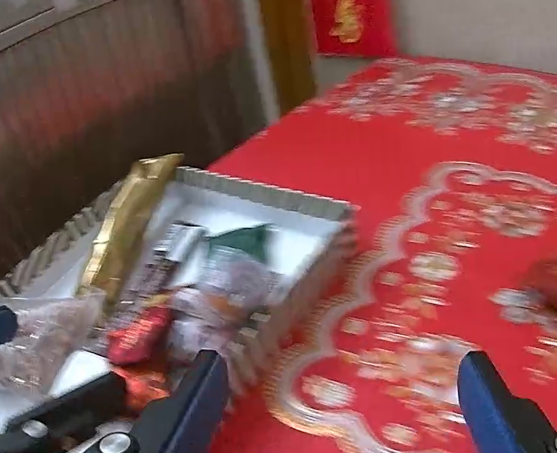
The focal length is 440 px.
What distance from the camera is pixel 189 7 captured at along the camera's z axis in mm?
605

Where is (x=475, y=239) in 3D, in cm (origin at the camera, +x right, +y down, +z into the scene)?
(13.9, 0.9, 28.7)

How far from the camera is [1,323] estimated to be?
183 mm

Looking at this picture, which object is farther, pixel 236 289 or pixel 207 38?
pixel 207 38

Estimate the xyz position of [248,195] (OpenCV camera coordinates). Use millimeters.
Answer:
(-24, -24, 341)

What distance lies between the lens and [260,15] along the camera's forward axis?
675 millimetres

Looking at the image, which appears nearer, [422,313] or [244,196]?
[422,313]

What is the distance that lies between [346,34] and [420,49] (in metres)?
0.135

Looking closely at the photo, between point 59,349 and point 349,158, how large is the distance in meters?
0.301

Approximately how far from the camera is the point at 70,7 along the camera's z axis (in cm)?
46.0

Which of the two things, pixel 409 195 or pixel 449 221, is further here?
pixel 409 195

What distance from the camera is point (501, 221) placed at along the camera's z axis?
29.4cm

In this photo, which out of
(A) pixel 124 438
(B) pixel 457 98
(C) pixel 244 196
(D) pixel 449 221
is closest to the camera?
(A) pixel 124 438

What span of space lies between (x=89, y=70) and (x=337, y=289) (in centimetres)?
45.5

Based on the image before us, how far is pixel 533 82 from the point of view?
1.616 ft

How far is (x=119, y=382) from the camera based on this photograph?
0.145 m

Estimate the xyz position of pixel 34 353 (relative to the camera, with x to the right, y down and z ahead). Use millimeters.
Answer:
(-163, 80, 245)

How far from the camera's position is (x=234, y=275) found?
24.7 cm

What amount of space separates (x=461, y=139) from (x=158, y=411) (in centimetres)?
39.4

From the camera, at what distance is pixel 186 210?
1.263ft

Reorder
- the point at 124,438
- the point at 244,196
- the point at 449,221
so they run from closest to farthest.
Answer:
the point at 124,438 → the point at 449,221 → the point at 244,196

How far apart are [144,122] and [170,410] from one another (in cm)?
58.2

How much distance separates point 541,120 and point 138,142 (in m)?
0.534
